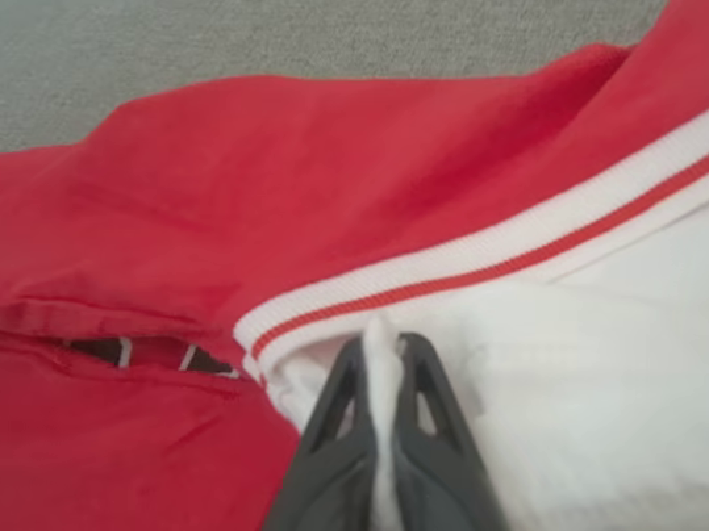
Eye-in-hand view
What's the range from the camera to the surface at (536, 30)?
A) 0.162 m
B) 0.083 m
A
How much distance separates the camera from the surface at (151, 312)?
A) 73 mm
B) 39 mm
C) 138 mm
C
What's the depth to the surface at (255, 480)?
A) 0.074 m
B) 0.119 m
B
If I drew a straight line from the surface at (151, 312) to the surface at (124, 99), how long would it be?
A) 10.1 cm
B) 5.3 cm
A
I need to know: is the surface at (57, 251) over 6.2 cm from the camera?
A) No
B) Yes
B
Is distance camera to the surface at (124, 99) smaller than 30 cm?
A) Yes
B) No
A
